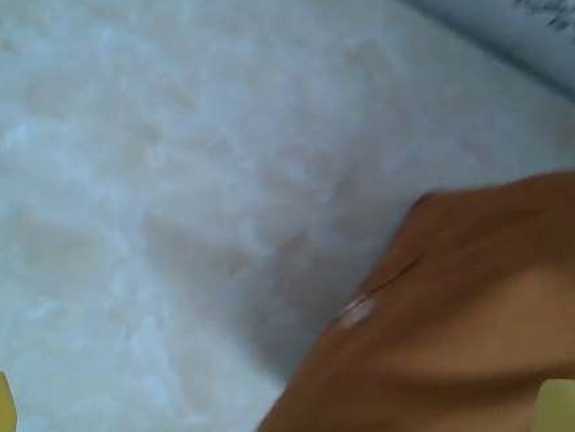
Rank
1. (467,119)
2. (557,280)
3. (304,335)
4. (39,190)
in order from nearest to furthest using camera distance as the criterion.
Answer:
(557,280), (39,190), (304,335), (467,119)

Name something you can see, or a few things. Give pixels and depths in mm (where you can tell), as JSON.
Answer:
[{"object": "pants", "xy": [478, 353], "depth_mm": 202}, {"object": "small pale label", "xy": [357, 309]}]

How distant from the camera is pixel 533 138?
0.44 metres

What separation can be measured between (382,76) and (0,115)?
0.864 feet

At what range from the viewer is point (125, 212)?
32.6 centimetres

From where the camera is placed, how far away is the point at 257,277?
351 mm

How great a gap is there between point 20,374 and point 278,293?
165 mm

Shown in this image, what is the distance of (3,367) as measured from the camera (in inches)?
11.68

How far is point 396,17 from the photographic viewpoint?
0.40m

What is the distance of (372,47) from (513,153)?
0.15m

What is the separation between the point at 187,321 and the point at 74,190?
4.27 inches

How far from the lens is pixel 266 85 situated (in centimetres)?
36.4

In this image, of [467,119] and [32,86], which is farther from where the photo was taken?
[467,119]

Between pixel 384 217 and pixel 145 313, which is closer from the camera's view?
pixel 145 313

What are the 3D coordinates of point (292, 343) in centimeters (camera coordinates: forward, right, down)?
(35.5, 0.3, 8.7)

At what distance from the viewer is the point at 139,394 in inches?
12.62

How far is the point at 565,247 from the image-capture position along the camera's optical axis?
0.21 metres

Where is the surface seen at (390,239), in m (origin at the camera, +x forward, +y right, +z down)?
(0.385, 0.075, 0.017)
